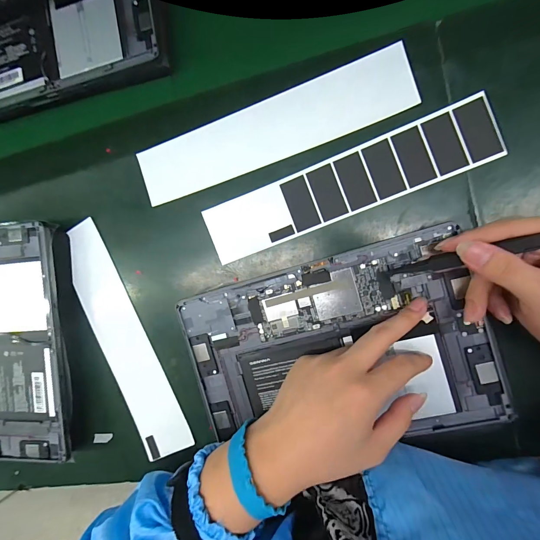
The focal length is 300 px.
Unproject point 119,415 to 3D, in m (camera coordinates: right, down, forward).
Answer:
(-0.169, 0.163, 0.342)

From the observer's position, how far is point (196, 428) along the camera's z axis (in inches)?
12.76

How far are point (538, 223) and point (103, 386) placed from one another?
0.422 meters

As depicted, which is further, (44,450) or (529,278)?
(44,450)

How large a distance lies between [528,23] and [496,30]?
0.072 feet

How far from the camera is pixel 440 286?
25.3 centimetres

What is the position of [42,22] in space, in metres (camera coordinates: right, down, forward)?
(-0.237, -0.257, 0.317)

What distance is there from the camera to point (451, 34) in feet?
0.852

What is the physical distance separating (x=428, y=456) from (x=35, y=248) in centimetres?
41.3

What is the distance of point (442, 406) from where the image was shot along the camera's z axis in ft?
0.842

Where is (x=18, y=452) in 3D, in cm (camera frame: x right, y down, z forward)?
(-28.0, 20.3, 33.9)

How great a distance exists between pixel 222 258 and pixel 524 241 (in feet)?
0.792

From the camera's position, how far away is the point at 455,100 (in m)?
0.262

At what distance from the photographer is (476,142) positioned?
26.0cm

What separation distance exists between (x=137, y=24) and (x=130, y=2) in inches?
0.99

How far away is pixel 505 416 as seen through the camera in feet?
0.807

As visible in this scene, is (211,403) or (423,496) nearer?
(423,496)

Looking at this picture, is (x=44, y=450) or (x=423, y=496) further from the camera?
(x=44, y=450)

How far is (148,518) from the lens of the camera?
232 mm

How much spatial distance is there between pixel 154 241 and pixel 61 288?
0.113 meters

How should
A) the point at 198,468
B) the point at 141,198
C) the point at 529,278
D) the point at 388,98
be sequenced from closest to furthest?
the point at 529,278 → the point at 198,468 → the point at 388,98 → the point at 141,198

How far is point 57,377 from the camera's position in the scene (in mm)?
322

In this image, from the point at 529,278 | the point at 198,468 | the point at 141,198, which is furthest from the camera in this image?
the point at 141,198
